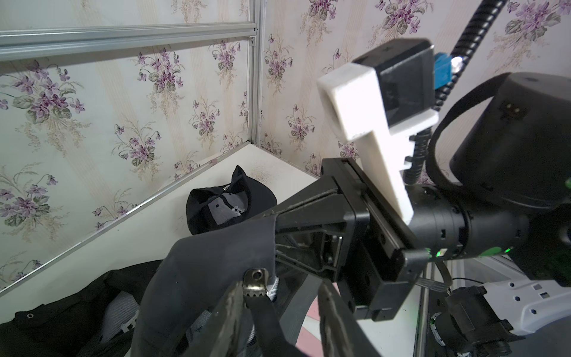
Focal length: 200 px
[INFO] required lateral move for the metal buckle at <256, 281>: left
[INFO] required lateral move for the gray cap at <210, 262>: left
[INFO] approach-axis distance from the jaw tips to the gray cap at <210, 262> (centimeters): 2.7
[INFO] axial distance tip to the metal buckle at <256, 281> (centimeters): 1.8
